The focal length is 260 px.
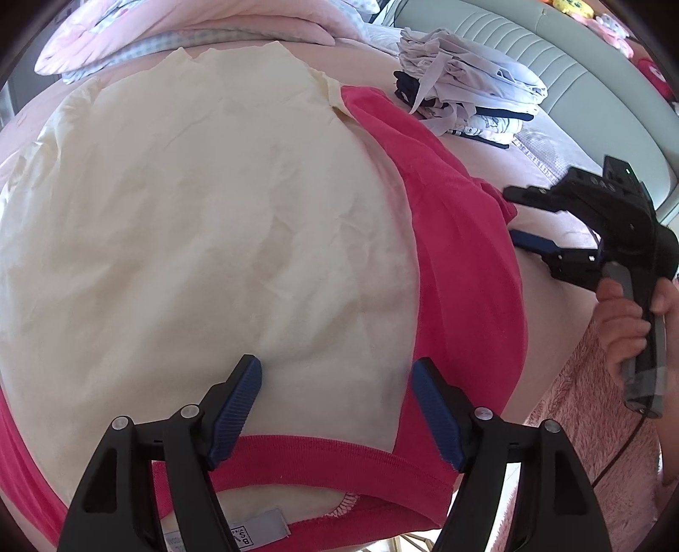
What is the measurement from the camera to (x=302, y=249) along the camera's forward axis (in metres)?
0.134

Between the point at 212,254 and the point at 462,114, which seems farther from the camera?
the point at 462,114

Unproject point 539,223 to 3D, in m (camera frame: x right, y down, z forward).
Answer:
(0.218, -0.072, 0.218)

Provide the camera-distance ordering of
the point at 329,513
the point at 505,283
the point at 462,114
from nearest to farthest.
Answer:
the point at 329,513 → the point at 505,283 → the point at 462,114

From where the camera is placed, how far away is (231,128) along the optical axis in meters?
0.175

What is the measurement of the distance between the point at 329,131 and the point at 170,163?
0.415 ft

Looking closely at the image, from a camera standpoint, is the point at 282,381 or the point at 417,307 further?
the point at 417,307

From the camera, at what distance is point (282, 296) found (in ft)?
0.397

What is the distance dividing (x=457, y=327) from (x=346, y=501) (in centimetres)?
9.4

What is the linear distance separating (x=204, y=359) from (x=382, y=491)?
0.301 feet

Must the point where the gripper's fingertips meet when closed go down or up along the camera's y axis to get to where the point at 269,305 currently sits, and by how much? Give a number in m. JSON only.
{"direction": "up", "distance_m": 0.028}

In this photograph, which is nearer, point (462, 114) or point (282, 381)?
point (282, 381)

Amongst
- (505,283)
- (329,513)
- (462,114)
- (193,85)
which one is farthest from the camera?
(462,114)

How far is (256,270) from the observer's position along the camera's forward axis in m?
0.124

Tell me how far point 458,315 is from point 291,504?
11.4 cm

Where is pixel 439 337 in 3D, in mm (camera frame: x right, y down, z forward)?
(49, 23, 120)

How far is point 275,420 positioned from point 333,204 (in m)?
0.120

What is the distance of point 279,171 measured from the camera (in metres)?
0.159

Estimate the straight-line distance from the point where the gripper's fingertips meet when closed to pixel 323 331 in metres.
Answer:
0.022

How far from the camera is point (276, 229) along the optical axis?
0.136 meters

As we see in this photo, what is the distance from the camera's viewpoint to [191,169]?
146 mm

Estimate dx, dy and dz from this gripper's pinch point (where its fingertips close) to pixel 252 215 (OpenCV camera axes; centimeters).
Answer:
(-4.7, -7.6, 0.6)

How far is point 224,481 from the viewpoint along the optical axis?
0.244 ft

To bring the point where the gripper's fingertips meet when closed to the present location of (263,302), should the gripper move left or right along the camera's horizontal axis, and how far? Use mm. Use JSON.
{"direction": "left", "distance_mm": 34}

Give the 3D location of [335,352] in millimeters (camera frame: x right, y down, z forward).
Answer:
(-1, 28, 115)

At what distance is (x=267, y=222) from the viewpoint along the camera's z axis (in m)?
0.137
